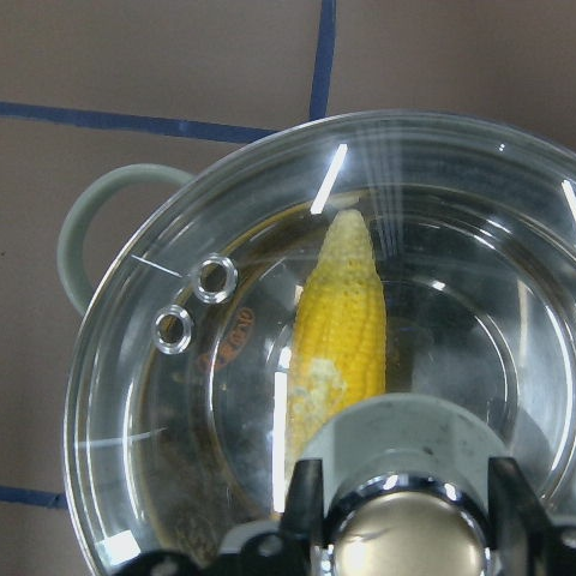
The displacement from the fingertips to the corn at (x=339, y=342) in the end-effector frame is 2.3 cm left, 2.5 cm up and 8.5 cm forward.
